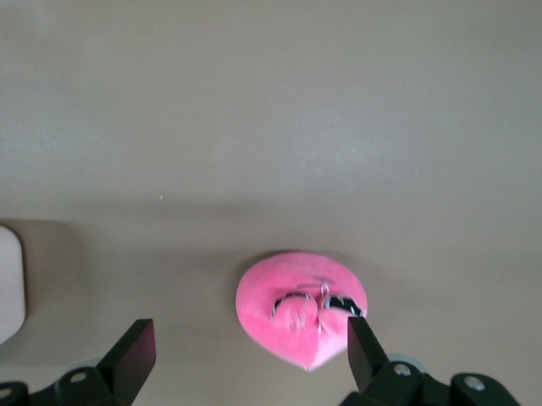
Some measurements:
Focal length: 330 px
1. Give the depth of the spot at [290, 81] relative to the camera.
Approx. 51.7 centimeters.
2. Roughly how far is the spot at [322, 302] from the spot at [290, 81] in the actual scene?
Approx. 33.8 centimeters.
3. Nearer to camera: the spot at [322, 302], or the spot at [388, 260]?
The spot at [322, 302].
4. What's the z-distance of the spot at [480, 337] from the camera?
Approx. 55.5 centimeters.
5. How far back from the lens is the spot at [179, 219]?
Approx. 54.3 centimeters.
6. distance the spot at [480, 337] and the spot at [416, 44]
Approx. 49.9 centimeters.
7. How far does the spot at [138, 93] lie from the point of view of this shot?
Approx. 52.2 centimeters.
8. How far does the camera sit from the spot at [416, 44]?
Approx. 50.7 centimeters.
